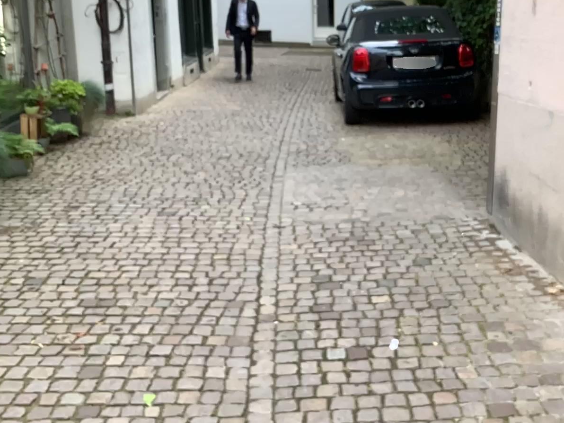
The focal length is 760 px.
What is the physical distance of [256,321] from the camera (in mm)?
3699

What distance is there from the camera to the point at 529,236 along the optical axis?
4.36 metres

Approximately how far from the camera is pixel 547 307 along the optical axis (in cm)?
365

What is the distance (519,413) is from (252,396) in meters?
1.00

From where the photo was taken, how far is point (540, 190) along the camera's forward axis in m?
4.13

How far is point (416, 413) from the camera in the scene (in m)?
2.82

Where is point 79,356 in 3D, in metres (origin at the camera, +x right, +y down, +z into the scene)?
(-0.86, 0.62, 3.37)

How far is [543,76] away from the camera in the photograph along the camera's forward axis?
3.98 m

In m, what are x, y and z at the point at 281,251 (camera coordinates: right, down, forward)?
(0.00, 0.24, 4.71)

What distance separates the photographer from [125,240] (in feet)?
16.0

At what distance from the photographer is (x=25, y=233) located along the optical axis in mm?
5038

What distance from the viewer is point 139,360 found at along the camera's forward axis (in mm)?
3325

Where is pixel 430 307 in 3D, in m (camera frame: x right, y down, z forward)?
(0.73, 0.47, 3.75)
